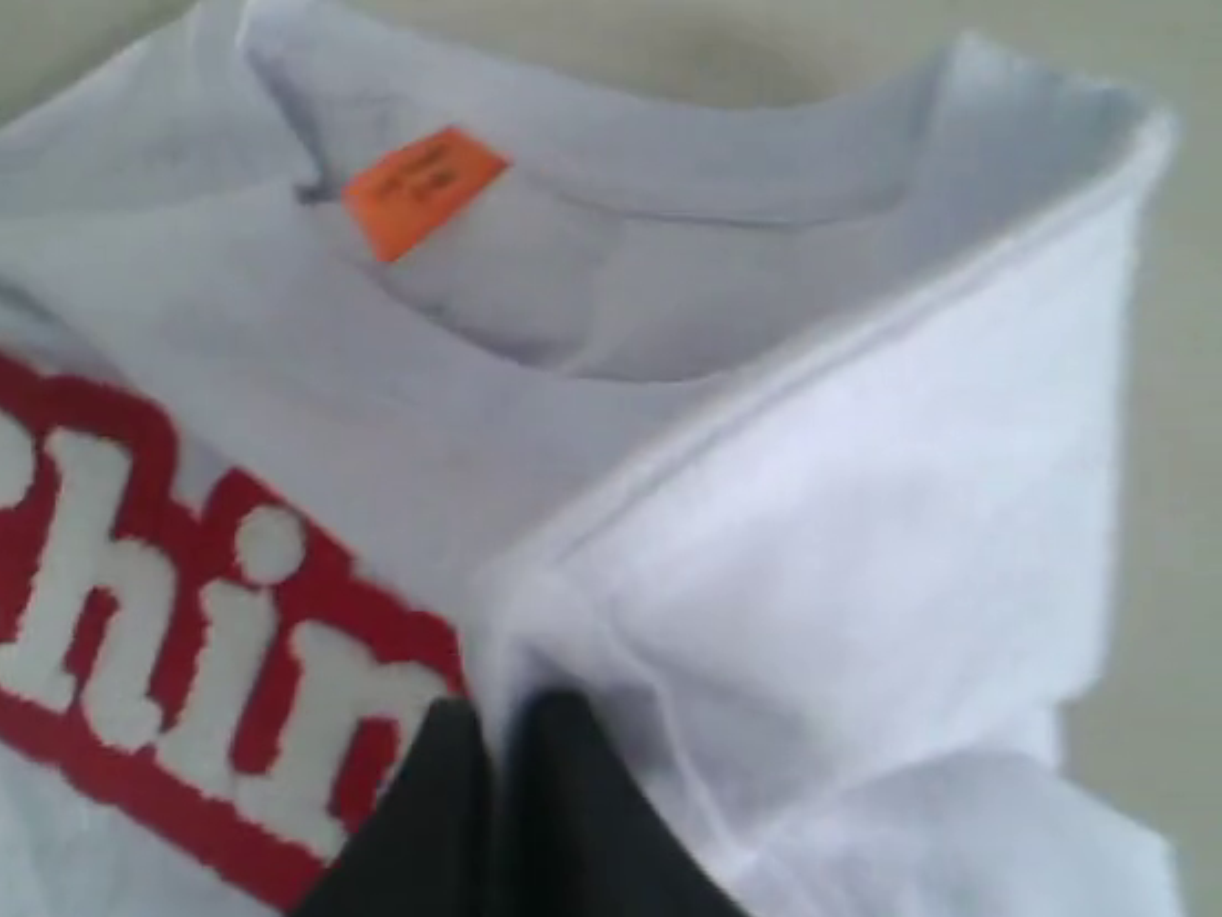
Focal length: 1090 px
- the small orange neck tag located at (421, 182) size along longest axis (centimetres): 3.2
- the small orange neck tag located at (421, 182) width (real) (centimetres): 1.8
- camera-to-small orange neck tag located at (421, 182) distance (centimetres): 23.0
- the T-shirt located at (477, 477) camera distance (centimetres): 21.1
